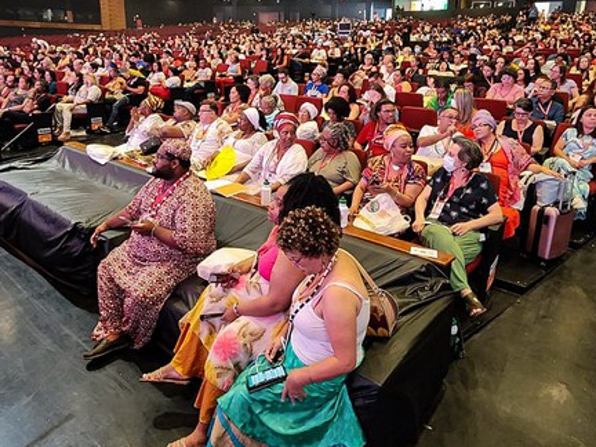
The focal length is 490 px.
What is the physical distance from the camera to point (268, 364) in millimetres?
1814

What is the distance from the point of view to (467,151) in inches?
118

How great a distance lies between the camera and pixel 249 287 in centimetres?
203

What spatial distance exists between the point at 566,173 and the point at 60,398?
3738 millimetres

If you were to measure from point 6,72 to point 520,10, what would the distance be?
78.6 ft

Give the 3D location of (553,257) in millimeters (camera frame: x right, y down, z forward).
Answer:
(1893, 251, 3640)

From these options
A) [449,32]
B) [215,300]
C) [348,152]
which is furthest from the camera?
[449,32]

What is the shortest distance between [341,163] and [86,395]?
2208mm

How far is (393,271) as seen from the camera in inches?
92.8

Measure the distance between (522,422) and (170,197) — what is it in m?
2.01

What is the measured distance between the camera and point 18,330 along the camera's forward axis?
297cm

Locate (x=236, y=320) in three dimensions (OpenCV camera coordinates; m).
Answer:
(-0.26, 0.40, 2.03)

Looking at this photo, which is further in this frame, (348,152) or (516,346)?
(348,152)

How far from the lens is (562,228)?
3633 millimetres

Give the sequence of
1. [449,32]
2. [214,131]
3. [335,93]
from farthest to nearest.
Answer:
[449,32]
[335,93]
[214,131]

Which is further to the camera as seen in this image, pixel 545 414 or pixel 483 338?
pixel 483 338

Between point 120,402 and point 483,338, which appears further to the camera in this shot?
point 483,338

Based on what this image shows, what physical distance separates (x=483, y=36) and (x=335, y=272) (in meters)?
16.7

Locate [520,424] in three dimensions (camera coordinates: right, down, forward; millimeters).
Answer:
(988, 892, 2182)

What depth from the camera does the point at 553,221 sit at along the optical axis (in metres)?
3.54

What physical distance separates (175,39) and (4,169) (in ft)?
64.0

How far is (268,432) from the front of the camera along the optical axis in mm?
1734

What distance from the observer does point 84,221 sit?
3263 millimetres
